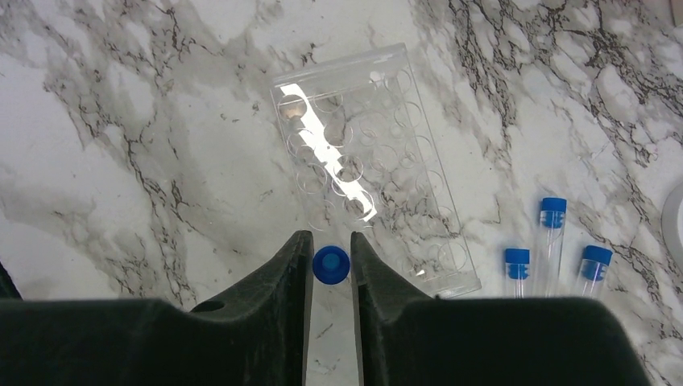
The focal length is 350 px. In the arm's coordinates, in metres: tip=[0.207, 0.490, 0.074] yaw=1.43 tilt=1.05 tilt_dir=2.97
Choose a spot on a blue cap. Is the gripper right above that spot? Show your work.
Blue cap: pixel (330, 259)
Going straight down, the gripper lands at: (329, 244)
Error right in the image ≈ 0.000 m
Error up in the image ≈ -0.008 m
Image right, in the arm's axes = (cos(yaw), sin(yaw)) = (cos(1.43), sin(1.43)) = (0.140, 0.990)
Image up, in the arm's axes = (-sin(yaw), cos(yaw)) = (-0.990, 0.140)
Move = error right · image right + error up · image up = 0.000 · (0.140, 0.990) + (-0.008) · (-0.990, 0.140) = (0.008, -0.001) m
Goal = tip + move = (0.207, 0.490) + (0.008, -0.001) = (0.215, 0.489) m
Length of the move = √(0.008² + (-0.001)²) = 0.008 m
Lined up (within 0.02 m)? 0.008 < 0.02, so yes
